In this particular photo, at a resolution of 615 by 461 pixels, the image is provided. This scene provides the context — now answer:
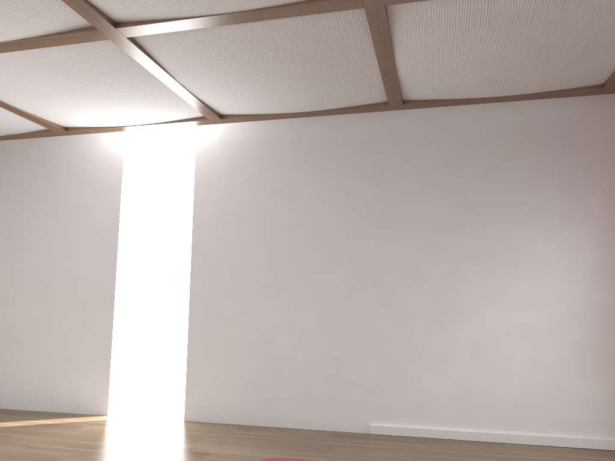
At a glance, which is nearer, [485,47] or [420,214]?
[485,47]

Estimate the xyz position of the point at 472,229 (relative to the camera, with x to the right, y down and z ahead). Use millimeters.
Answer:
(1231, -7, 3961)

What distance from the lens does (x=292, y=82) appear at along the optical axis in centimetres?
335

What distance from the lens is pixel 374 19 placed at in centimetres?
269

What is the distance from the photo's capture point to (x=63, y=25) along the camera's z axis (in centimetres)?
281

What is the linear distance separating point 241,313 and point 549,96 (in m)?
2.78

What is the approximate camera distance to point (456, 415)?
3.81 metres

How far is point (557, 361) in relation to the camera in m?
3.70

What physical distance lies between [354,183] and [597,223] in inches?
69.5

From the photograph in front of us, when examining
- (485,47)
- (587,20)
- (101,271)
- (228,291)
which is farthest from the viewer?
(101,271)

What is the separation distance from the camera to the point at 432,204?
406 cm

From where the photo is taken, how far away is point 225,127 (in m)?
4.57

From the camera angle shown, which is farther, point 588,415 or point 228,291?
point 228,291

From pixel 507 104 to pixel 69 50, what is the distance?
304cm

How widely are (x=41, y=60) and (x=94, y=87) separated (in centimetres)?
38

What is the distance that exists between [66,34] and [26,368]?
10.3 ft

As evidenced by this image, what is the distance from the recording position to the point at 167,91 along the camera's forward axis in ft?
11.9

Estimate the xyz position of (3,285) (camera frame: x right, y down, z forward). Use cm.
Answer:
(-279, 50, 489)

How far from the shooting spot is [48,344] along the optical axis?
469 cm

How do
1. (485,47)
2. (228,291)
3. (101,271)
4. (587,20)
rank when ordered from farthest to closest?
1. (101,271)
2. (228,291)
3. (485,47)
4. (587,20)

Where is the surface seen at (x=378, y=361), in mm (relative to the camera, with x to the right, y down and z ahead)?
(533, 983, 3991)

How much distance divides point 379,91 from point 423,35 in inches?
31.7

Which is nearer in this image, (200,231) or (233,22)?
(233,22)
